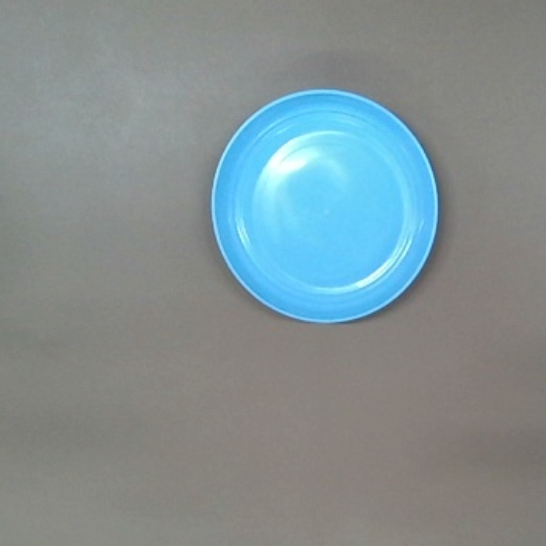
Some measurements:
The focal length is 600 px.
1. narrower than 30 centimetres, the plate at [322, 194]? Answer yes or no.
Yes
2. The plate at [322, 194] — depth in centimetres? Round it. Spell it out.
Fifty-three centimetres
